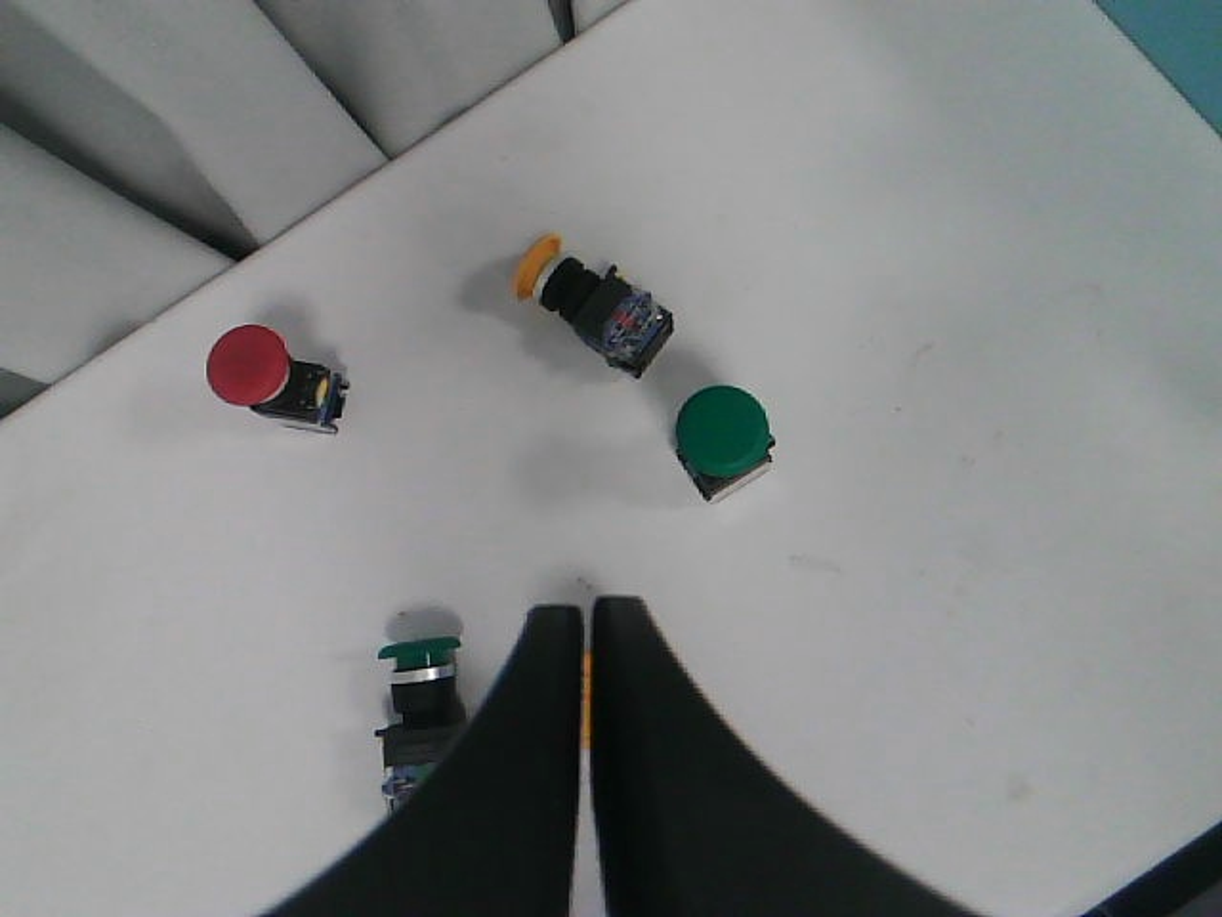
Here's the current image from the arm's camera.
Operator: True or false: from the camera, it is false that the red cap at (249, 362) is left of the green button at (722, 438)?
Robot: False.
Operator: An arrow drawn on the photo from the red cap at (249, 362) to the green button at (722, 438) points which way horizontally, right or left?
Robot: Right.
